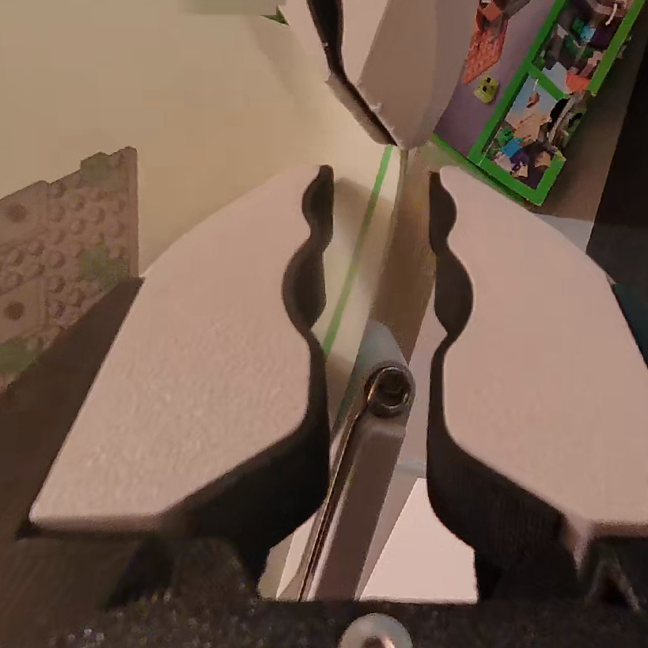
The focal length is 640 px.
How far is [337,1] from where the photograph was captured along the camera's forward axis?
0.111m

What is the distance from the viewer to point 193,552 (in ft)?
0.213

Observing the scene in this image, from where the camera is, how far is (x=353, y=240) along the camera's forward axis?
155 mm

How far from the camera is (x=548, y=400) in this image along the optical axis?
7.6 cm

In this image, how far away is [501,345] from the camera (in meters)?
0.083

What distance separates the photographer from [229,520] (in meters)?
0.072

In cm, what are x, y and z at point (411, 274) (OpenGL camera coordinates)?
(2.5, 1.5, -17.1)

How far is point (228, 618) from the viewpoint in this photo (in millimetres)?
57

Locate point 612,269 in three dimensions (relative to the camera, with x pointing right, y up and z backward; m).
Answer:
(0.141, 0.028, -0.295)

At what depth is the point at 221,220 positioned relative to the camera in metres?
0.107

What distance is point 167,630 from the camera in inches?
2.23

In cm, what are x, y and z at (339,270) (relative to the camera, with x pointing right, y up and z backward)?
(0.5, 1.4, -15.4)
